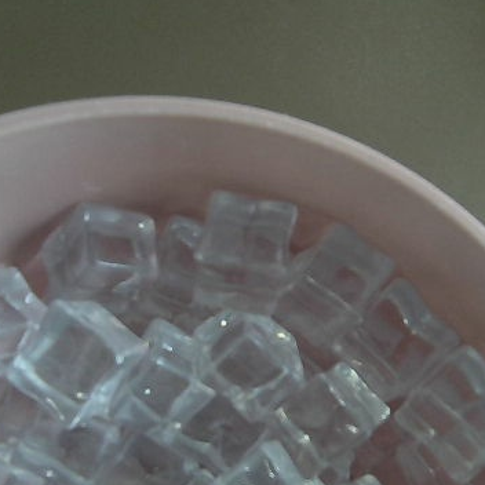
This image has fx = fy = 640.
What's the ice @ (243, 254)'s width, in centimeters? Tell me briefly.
Best guess: 2.3 centimetres.
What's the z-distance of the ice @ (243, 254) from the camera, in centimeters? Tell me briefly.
16.0 centimetres or so.
